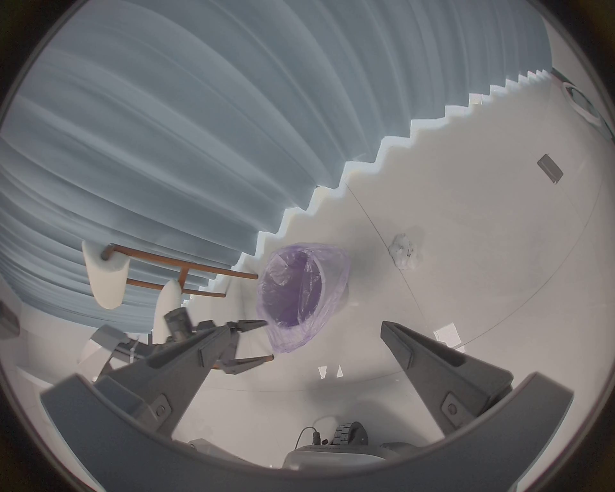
- Say whether the spot at [392, 223] is located less than 10 inches from the camera that shot this. (Y/N)
- N
- Is the distance from the camera to the spot at [257, 193] greater than the distance to the spot at [274, 128]? (Y/N)
- Y
- Along the viewing direction, how far away is the spot at [380, 391]? Roughly is fine.
- 16 inches
- Between the spot at [215, 236] and the spot at [280, 225], which is at greater depth?
- the spot at [280, 225]
- I'm checking: the spot at [158, 224] further than 40 inches from the camera? (Y/N)
- N
